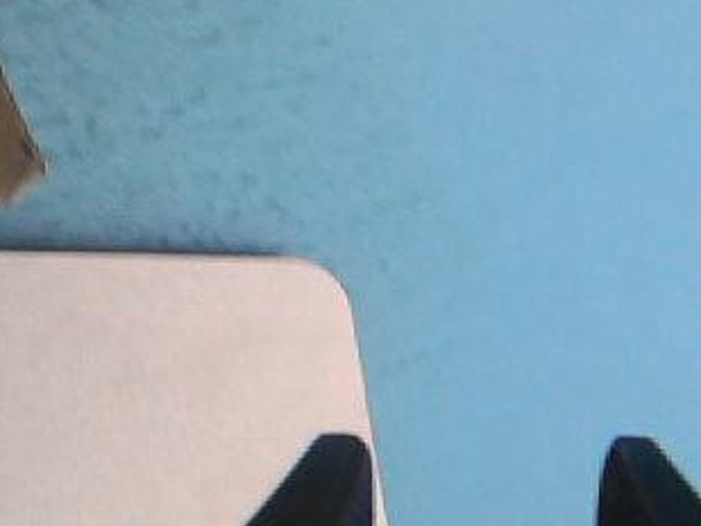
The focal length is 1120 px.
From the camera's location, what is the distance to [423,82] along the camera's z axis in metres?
0.309

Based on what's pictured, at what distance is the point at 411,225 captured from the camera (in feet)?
1.033

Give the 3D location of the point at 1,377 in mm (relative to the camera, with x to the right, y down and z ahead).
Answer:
(-78, 26, 267)

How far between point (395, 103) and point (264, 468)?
10.4 centimetres

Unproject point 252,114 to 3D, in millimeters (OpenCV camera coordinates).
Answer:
(-25, -38, 288)

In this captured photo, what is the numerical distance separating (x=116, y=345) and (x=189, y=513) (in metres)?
0.048

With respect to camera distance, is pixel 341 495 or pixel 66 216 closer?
pixel 341 495

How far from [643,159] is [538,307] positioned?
0.060 m

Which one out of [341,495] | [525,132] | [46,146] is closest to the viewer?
[341,495]

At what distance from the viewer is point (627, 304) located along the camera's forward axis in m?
0.356

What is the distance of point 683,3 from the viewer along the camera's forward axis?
0.349 m

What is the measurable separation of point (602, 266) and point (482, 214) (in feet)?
0.165

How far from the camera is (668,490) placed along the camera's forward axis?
0.103m

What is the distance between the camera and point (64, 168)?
269mm

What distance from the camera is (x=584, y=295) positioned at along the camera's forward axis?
34.8 centimetres

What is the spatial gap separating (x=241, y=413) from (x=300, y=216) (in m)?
0.053

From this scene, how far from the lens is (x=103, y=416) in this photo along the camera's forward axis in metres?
0.279

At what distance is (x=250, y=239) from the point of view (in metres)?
0.293

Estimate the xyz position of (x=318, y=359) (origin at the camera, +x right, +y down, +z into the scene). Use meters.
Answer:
(-0.008, 0.026, 0.304)

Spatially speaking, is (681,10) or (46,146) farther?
(681,10)

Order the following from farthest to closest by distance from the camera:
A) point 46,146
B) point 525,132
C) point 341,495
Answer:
point 525,132 > point 46,146 > point 341,495

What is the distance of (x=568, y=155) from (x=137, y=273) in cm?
13.6
